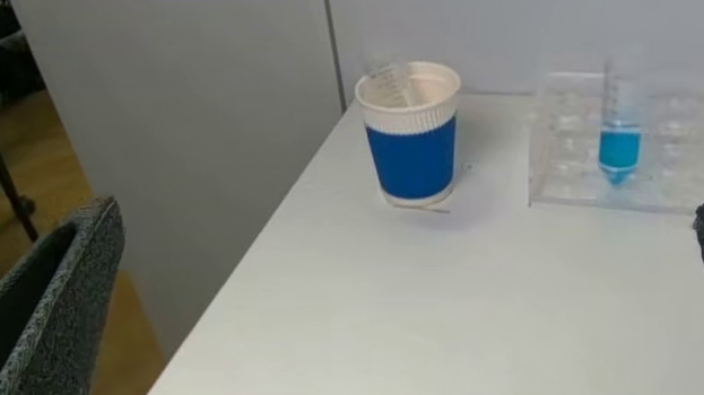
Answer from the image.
Of the point at (332, 350) and the point at (122, 174), the one nearer the lens is the point at (332, 350).
The actual distance between the point at (332, 350) and the point at (122, 174) is close to 65 cm.
The range from the camera to the point at (663, 164) is 59 cm.
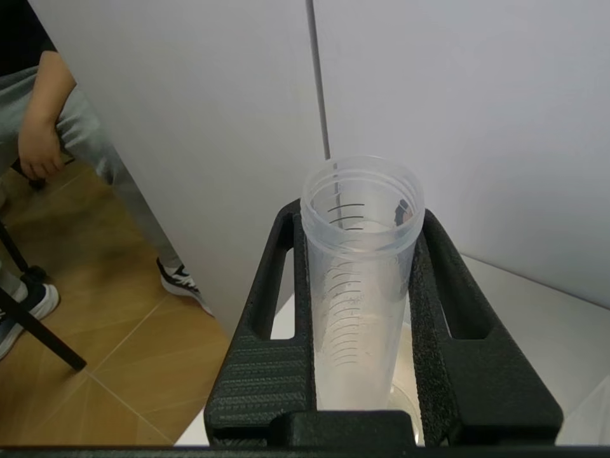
Of the point at (554, 335) and the point at (79, 317), the one nearer the lens is the point at (554, 335).
The actual distance between the point at (16, 342) and the point at (79, 317) is close to 20 cm.
The range from the camera to the point at (574, 393) is 26 cm.
